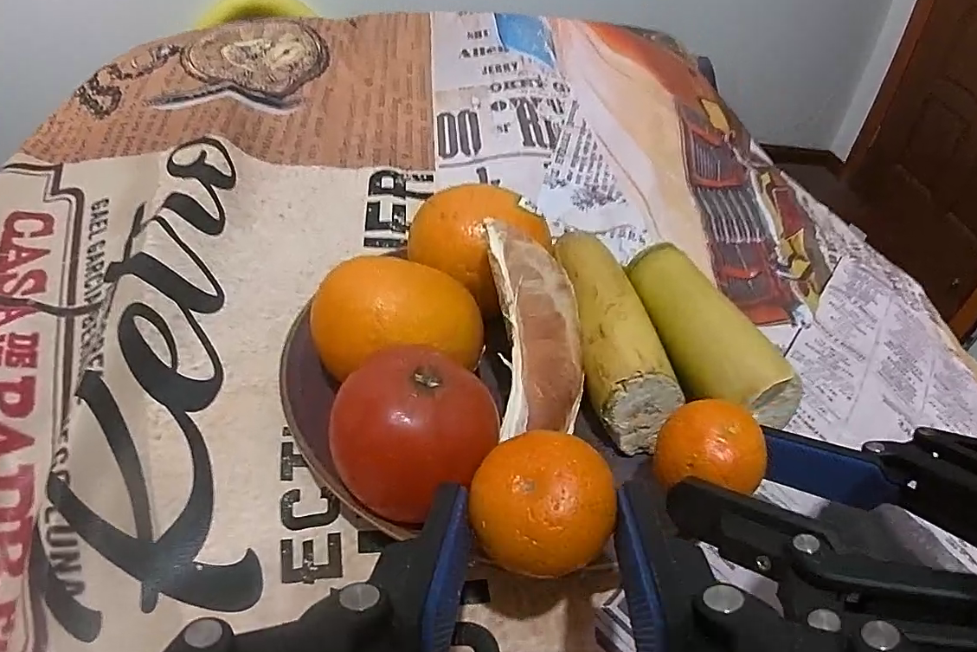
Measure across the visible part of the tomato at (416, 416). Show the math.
True span ≈ 4.6 cm
Edges: (360, 501), (453, 362)
Span in the image = √((453 - 360)² + (501 - 362)²) = 167 px
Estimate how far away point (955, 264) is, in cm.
152.8
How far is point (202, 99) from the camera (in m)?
0.28
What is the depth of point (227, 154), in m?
0.26
